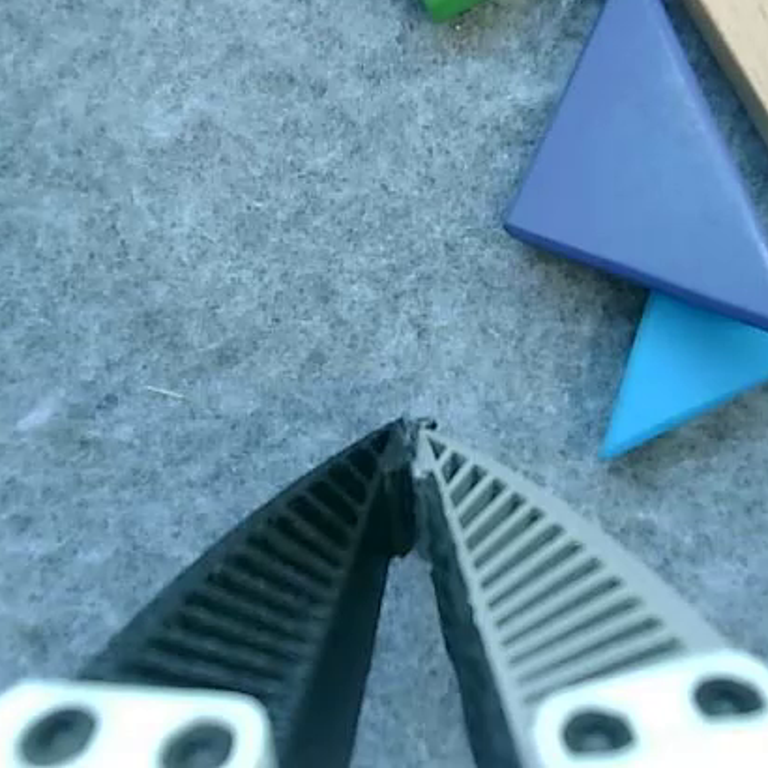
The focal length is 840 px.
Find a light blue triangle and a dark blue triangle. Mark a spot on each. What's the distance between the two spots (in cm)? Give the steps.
Light blue triangle: at (694, 356), depth ≈ 12.1 cm
Dark blue triangle: at (632, 192), depth ≈ 12.1 cm
Gap in the image plane ≈ 2.5 cm
Depth gap = 12.1 - 12.1 = 0.0 cm
Straight-line distance = √(gap in the image plane² + depth gap²) = √(2.5² + 0.0²) = 2.5 cm
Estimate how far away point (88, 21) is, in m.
0.152
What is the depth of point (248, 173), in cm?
14.5
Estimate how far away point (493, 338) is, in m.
0.136
